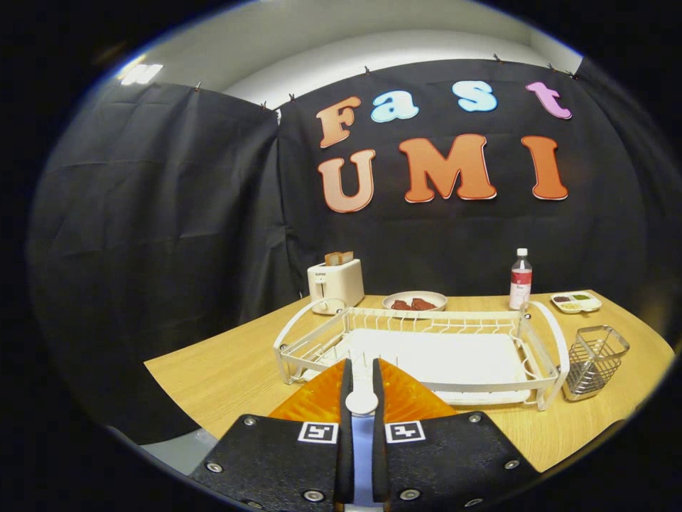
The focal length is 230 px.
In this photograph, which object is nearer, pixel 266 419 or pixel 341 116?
pixel 266 419

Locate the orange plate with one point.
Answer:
(411, 398)

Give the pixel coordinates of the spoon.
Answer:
(362, 402)

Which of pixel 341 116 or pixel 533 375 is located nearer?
pixel 533 375

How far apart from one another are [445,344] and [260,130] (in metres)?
1.391

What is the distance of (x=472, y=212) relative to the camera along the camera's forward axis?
2.378 feet

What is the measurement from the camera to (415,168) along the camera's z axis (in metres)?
0.815

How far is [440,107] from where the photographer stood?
0.702m

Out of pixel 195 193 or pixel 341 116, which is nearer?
pixel 195 193

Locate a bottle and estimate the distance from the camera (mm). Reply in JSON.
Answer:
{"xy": [521, 278], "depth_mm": 459}

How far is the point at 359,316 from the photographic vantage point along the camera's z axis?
63.8 cm

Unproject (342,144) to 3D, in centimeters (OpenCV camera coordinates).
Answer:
(-0.3, -60.1, 97.4)

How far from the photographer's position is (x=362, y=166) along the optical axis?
93.7 centimetres

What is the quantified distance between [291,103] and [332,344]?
4.858 ft

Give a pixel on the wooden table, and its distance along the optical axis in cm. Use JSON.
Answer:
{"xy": [226, 369], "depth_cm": 37.6}

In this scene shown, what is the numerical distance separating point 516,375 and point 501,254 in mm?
592

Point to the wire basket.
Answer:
(594, 359)

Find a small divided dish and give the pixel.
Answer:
(576, 303)

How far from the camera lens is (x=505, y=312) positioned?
354 millimetres

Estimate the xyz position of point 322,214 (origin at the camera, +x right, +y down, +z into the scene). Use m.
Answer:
(-0.088, -0.226, 1.086)

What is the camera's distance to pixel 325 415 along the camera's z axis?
0.247 feet

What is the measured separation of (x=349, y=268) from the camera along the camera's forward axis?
0.737m

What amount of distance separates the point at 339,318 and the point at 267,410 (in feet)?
0.874
